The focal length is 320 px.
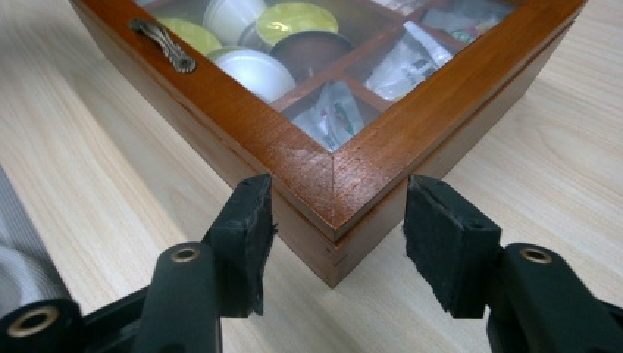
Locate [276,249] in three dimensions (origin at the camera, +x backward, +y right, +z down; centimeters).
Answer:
(-16.1, -1.7, 3.7)

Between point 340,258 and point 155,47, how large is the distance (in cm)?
13.4

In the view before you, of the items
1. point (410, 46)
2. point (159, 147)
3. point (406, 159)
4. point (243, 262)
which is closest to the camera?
point (243, 262)

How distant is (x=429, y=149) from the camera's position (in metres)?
0.110

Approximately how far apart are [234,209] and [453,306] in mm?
56

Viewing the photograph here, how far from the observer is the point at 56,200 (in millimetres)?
180

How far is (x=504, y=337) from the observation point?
0.063 meters

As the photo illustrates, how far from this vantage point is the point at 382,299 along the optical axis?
146mm

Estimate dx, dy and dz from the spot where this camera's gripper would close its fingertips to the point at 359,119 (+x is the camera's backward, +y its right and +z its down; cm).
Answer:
(-3.1, 1.3, -3.2)

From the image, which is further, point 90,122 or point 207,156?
point 90,122

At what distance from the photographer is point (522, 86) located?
7.44 inches

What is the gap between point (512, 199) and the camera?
0.174m

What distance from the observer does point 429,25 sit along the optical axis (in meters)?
0.181

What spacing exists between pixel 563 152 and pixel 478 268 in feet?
0.565

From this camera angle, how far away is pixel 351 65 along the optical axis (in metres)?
0.164

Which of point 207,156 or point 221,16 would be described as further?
point 221,16

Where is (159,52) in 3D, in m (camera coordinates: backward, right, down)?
(-0.154, -0.073, -0.060)

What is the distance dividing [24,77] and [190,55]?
0.192 m

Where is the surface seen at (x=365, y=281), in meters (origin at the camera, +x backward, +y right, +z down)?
(-0.151, 0.026, 0.050)

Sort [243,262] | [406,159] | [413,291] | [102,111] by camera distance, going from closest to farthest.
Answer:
[243,262], [406,159], [413,291], [102,111]

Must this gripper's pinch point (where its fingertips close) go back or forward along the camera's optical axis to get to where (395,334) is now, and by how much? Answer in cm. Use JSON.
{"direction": "forward", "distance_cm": 2.5}

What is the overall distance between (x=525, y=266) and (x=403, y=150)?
0.188 ft

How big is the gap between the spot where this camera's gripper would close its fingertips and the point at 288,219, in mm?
19

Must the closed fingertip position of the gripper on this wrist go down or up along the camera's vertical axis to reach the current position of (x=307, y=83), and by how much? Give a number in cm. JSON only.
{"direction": "up", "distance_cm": 5.2}

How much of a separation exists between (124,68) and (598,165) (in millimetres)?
303

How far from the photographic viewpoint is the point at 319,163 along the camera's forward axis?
0.113 metres
